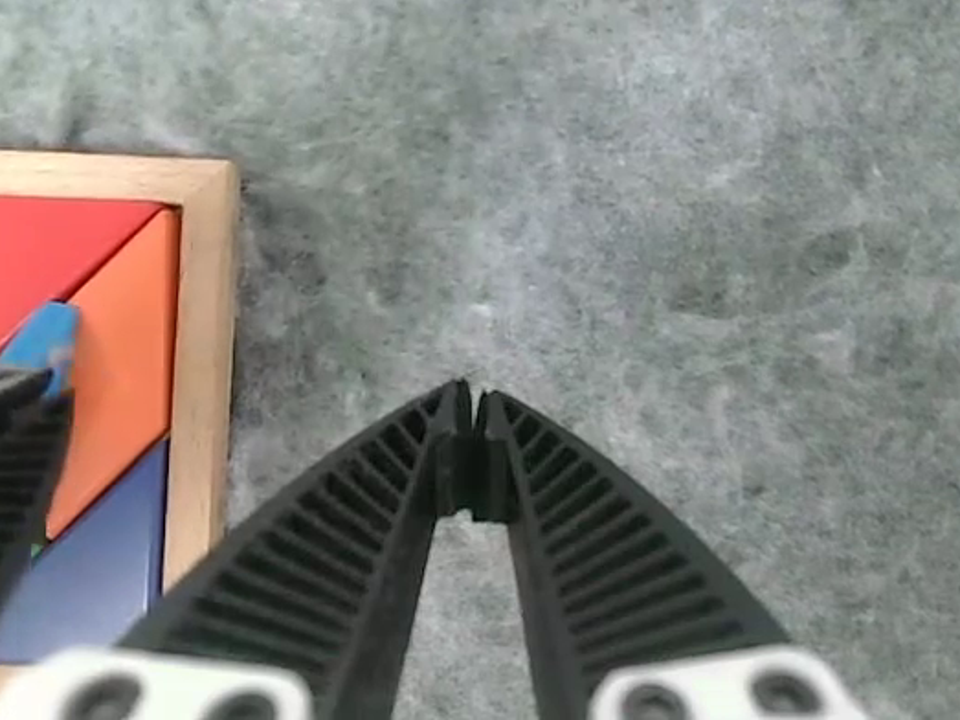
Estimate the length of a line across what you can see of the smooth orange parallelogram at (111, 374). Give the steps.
Real size ≈ 2.1 cm
Edge pixels: (72, 370), (169, 380)
Size in the image = sqrt((169 - 72)^2 + (380 - 370)^2) = 98 px
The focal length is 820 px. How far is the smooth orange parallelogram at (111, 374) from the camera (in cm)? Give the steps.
Distance from the camera = focal length * real size / size in the image = 820 * 2.1 / 98 = 17.6 cm
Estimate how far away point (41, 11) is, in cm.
19.8
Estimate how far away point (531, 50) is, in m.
0.199
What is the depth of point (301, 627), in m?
0.081
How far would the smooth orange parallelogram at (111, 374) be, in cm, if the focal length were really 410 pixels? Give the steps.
Distance from the camera = focal length * real size / size in the image = 410 * 2.1 / 98 = 8.8 cm
